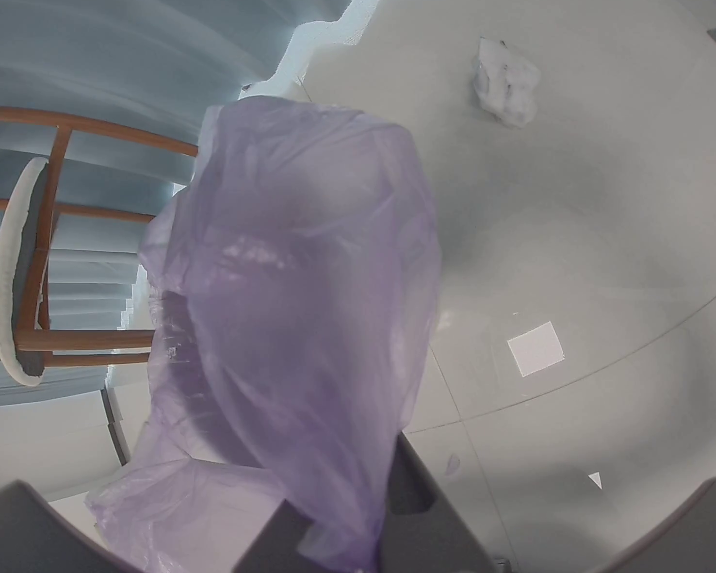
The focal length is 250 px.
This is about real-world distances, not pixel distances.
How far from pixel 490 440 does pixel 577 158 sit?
1.200ft

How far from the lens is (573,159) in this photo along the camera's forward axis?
0.721 ft

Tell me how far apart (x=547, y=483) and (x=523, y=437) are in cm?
8.2

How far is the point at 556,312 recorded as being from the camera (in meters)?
0.232

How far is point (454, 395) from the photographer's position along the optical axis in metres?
0.296

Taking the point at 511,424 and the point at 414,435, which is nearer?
the point at 511,424

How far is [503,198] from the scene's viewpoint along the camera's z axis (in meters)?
0.270

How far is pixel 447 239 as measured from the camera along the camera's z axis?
1.007ft

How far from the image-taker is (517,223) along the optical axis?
0.261 m

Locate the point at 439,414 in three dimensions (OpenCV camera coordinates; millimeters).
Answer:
(108, 171, 304)

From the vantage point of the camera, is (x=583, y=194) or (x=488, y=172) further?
(x=488, y=172)

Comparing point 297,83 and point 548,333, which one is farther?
point 297,83

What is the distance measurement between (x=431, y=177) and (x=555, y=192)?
16.0 cm

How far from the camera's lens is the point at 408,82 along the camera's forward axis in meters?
0.327

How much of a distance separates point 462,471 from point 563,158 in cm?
42.6

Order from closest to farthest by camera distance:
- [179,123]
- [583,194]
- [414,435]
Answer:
[583,194]
[414,435]
[179,123]

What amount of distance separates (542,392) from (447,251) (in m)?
0.209

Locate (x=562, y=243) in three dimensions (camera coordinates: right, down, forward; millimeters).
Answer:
(230, -49, 230)

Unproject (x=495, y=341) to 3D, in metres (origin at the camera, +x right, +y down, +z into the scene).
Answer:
(0.162, 0.065, 0.270)

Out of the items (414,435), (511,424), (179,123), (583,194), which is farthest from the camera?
(179,123)

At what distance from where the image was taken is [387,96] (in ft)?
1.134

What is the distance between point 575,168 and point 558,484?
1.291 ft

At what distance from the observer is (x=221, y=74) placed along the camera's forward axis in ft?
1.409
